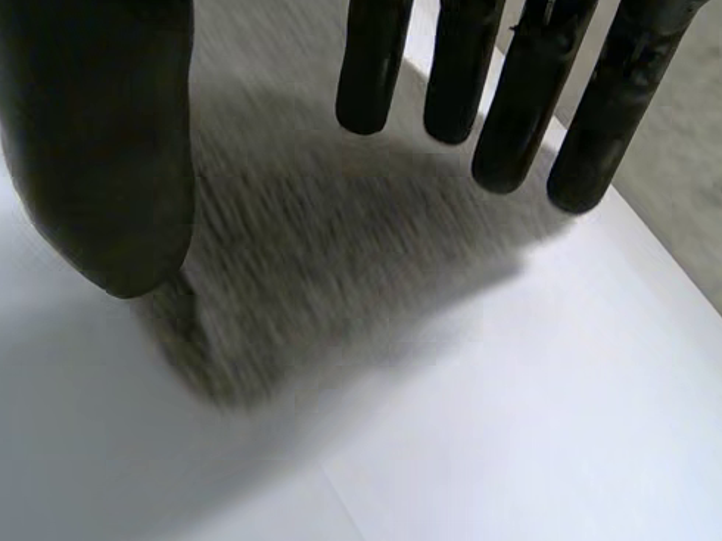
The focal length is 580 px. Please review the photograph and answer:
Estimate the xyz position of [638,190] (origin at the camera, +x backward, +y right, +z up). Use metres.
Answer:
(-0.588, 0.289, 0.083)

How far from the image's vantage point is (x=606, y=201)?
543 millimetres

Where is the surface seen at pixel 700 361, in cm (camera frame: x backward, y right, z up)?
(-47.5, 28.4, -7.6)

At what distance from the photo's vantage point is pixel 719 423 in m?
0.440

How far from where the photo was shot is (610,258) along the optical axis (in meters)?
0.487

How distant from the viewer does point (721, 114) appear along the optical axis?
53.2 cm

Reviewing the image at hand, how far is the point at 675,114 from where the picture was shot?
1.825ft

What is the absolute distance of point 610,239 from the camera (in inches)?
19.89

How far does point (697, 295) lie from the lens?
0.545 meters

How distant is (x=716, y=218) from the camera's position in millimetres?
549

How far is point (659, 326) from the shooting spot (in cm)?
47.0
